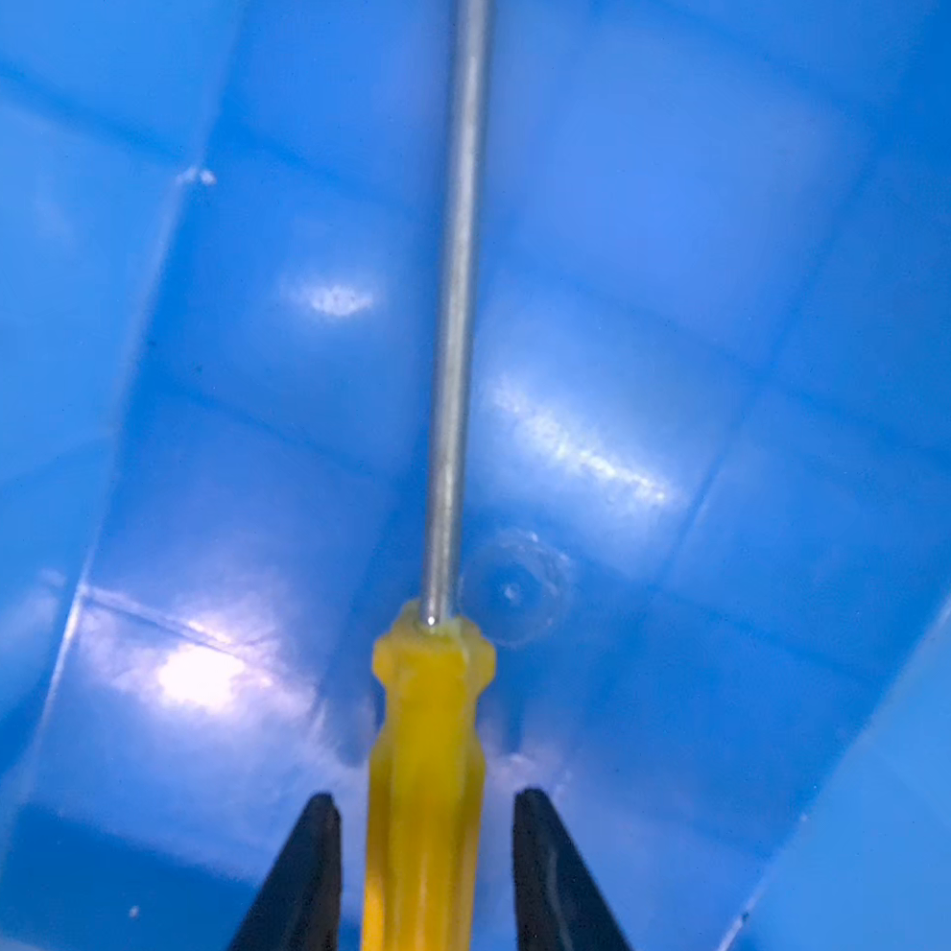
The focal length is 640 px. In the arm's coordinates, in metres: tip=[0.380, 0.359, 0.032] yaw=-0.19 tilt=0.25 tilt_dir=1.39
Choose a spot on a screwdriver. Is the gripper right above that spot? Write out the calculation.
Screwdriver: pixel (427, 698)
Going straight down, the gripper lands at: (399, 826)
Offset right in the picture ≈ 0.003 m
Offset up in the picture ≈ 0.021 m
Picture right, in the arm's axes = (cos(yaw), sin(yaw)) = (cos(-0.19), sin(-0.19)) = (0.982, -0.189)
Picture up, in the arm's axes = (-sin(yaw), cos(yaw)) = (0.189, 0.982)
Move = offset right × picture right + offset up × picture up = 0.003 × (0.982, -0.189) + 0.021 × (0.189, 0.982) = (0.007, 0.020) m
Target = tip + move = (0.380, 0.359) + (0.007, 0.020) = (0.387, 0.379) m
Distance to move = √(0.007² + 0.020²) = 0.021 m
Lined up (within 0.02 m)? 0.021 ≥ 0.02, so no
